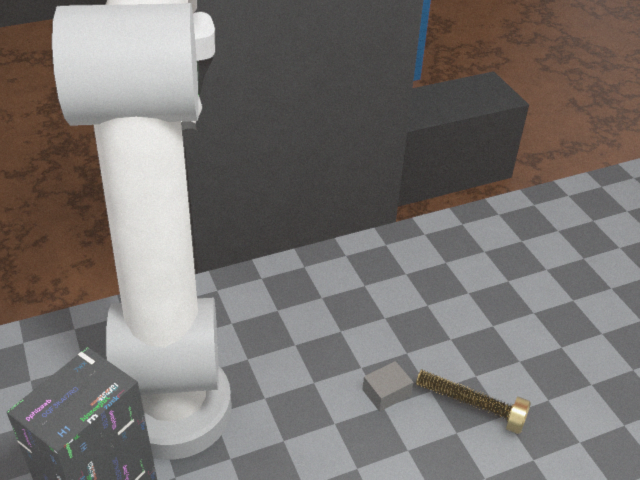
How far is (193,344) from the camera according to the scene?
768mm

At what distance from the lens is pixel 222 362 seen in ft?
3.081

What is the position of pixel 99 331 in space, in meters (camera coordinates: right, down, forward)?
(-0.263, 0.109, 0.968)

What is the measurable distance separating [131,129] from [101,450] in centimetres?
28.5

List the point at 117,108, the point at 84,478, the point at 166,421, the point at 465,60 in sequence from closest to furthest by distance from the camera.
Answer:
the point at 117,108
the point at 84,478
the point at 166,421
the point at 465,60

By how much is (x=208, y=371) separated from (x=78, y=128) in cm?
200.0

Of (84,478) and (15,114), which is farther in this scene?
(15,114)

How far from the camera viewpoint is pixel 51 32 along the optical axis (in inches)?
119.76

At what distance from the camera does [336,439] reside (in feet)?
2.846

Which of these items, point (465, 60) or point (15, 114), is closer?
point (15, 114)

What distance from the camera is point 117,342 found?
76.3 centimetres

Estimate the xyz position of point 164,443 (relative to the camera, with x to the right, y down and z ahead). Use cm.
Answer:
(-15.7, 20.6, 82.1)

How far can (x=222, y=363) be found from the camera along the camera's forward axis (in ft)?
3.077

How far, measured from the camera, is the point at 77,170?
2.440 metres

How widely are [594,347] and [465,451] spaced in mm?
228

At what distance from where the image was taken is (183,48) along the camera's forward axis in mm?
605

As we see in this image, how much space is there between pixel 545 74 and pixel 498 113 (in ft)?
2.526
